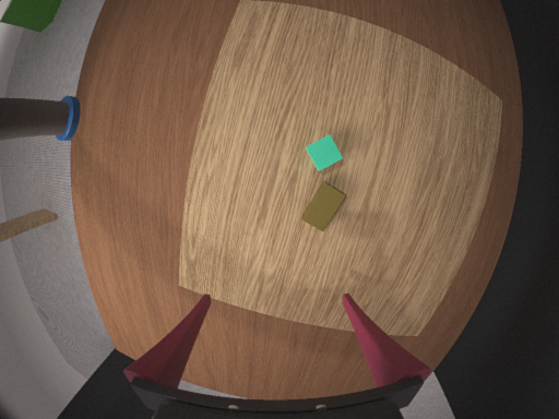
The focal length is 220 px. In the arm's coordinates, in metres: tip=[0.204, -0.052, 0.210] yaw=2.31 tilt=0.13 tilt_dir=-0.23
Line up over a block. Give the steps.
Block: at (323, 206)
Spot straight below the gripper: (286, 244)
Error right in the image ≈ 0.041 m
Error up in the image ≈ 0.054 m
Image right, in the arm's axes = (cos(yaw), sin(yaw)) = (cos(2.31), sin(2.31)) = (-0.674, 0.739)
Image up, in the arm's axes = (-sin(yaw), cos(yaw)) = (-0.739, -0.674)
Move = error right × image right + error up × image up = 0.041 × (-0.674, 0.739) + 0.054 × (-0.739, -0.674) = (-0.068, -0.006) m
New position = tip + move = (0.204, -0.052) + (-0.068, -0.006) = (0.136, -0.058) m
Distance to move = √((-0.068)² + (-0.006)²) = 0.068 m
Lined up to begin with (within 0.02 m)? 0.068 ≥ 0.02, so no
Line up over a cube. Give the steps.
Cube: at (323, 153)
Spot straight below the gripper: (286, 244)
Error right in the image ≈ 0.039 m
Error up in the image ≈ 0.112 m
Image right, in the arm's axes = (cos(yaw), sin(yaw)) = (cos(2.31), sin(2.31)) = (-0.674, 0.739)
Image up, in the arm's axes = (-sin(yaw), cos(yaw)) = (-0.739, -0.674)
Move = error right × image right + error up × image up = 0.039 × (-0.674, 0.739) + 0.112 × (-0.739, -0.674) = (-0.109, -0.047) m
New position = tip + move = (0.204, -0.052) + (-0.109, -0.047) = (0.095, -0.099) m
Distance to move = √((-0.109)² + (-0.047)²) = 0.119 m
Lined up to begin with (within 0.02 m)? 0.119 ≥ 0.02, so no
